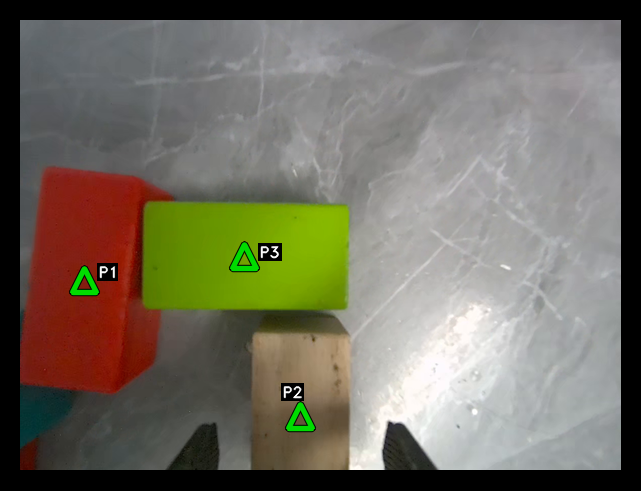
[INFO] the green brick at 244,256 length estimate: 59 millimetres
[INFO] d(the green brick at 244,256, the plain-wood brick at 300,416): 43 millimetres
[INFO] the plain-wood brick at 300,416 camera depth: 90 millimetres
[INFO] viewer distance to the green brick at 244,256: 98 millimetres
